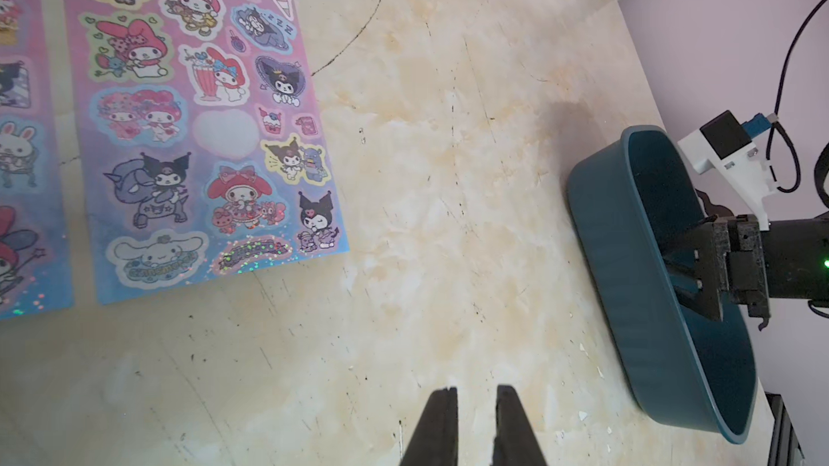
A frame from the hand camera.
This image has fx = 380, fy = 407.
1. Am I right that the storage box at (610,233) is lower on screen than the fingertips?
No.
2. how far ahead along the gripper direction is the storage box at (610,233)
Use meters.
0.199 m.
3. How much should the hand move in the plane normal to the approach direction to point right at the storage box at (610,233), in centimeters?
11.4 cm to the right, 7.8 cm down.
